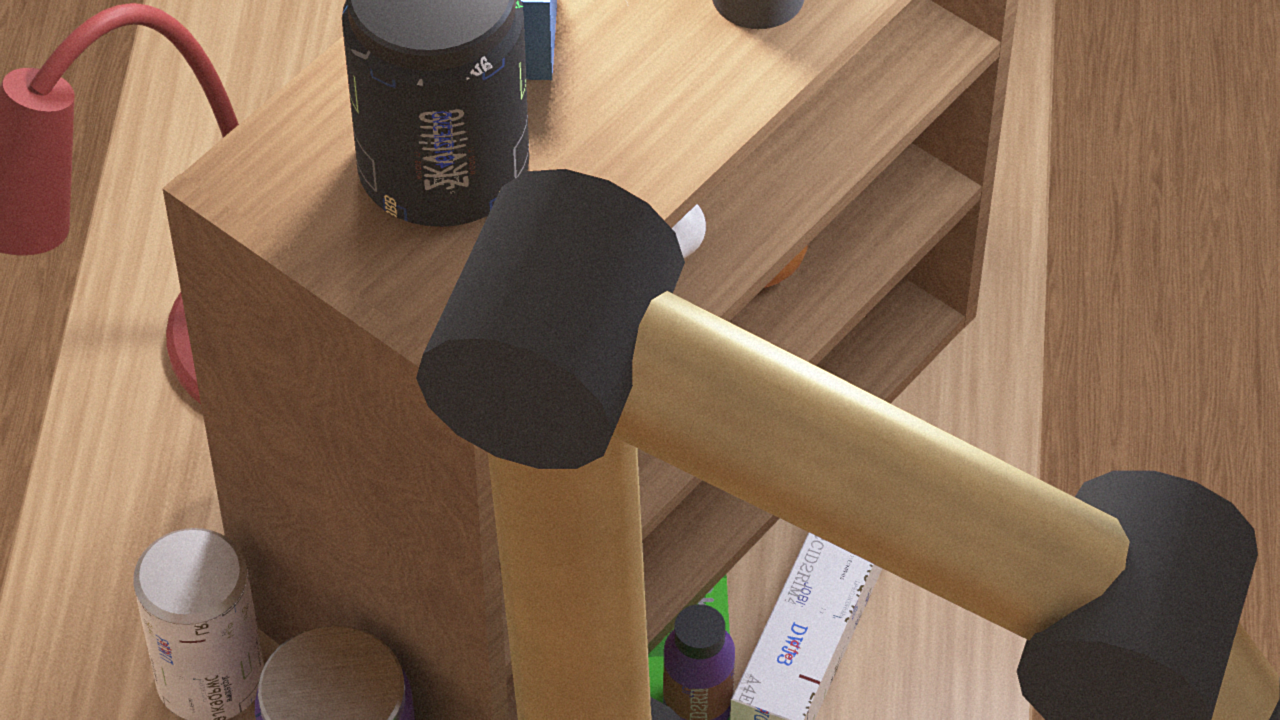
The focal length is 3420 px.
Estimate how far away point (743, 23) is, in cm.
183.5
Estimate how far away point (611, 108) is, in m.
1.804
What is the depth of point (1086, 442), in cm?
327.5
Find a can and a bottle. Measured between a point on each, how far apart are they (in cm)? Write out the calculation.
Can: at (199, 624), depth ~ 197.1 cm
Bottle: at (699, 665), depth ~ 200.5 cm
Offset in the image plane ~ 29.0 cm
Depth offset = 200.5 - 197.1 = 3.4 cm
Distance = sqrt(offset in the image plane**2 + depth offset**2) = sqrt(29.0**2 + 3.4**2) = 29.2 cm
